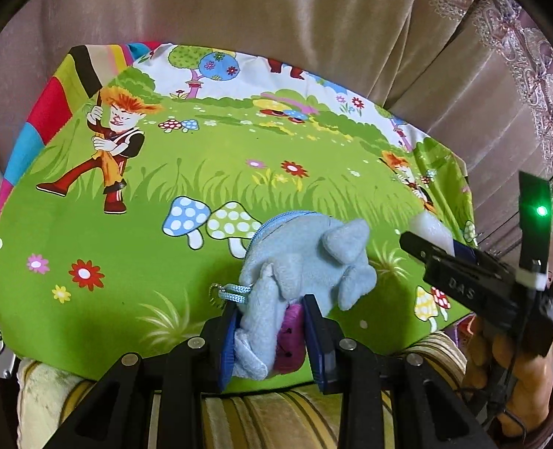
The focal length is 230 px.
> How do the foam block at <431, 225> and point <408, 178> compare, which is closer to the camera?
The foam block at <431, 225>.
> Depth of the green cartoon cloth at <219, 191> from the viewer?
25.1 centimetres.
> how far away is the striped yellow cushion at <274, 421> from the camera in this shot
11.1 centimetres.
